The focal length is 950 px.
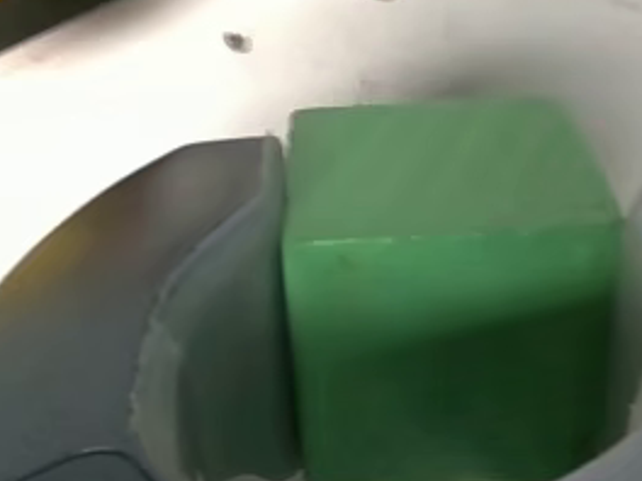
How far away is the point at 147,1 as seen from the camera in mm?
231

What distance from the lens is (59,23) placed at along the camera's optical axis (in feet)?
0.76

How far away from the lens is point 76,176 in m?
0.25

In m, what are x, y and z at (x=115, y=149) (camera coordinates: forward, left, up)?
(0.246, 0.054, 0.024)

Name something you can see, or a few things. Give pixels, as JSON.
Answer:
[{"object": "green cube", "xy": [455, 300]}]

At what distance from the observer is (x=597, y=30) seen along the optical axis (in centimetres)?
24.1

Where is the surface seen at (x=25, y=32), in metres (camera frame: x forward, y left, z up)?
(0.232, 0.073, 0.052)

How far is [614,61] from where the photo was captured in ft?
0.80

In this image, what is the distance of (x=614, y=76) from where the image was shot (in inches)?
9.71

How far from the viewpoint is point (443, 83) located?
24.4 cm

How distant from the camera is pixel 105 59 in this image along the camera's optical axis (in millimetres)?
236
